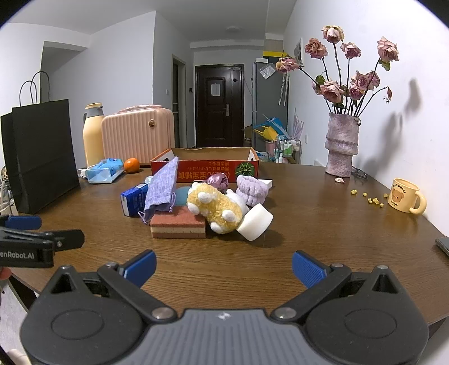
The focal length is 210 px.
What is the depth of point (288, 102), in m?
2.83
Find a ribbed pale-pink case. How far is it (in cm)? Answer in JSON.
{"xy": [141, 132], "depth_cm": 72.8}
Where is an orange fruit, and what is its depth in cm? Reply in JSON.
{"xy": [131, 165], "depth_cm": 71.2}
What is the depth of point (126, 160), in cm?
72.0
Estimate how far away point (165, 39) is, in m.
2.54
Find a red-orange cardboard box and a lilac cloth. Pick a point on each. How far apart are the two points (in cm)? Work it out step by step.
Red-orange cardboard box: pixel (198, 164), depth ≈ 58.9 cm
Lilac cloth: pixel (161, 196), depth ≈ 37.3 cm
Offset in the image plane ≈ 10.8 cm
Depth offset = 58.9 − 37.3 = 21.6 cm
Straight-line distance = √(offset in the image plane² + depth offset²) = √(10.8² + 21.6²) = 24.1 cm
